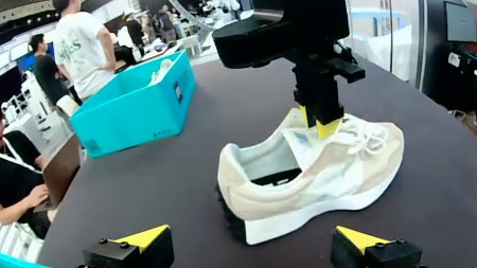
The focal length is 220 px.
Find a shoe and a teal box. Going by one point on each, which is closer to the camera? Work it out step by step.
Shoe: at (363, 166), depth ≈ 25.1 cm
Teal box: at (131, 112), depth ≈ 46.8 cm
Compare the depths: 25.1 < 46.8
Closer: shoe
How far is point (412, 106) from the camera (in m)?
0.433
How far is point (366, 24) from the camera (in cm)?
271.3
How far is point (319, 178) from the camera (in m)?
0.230
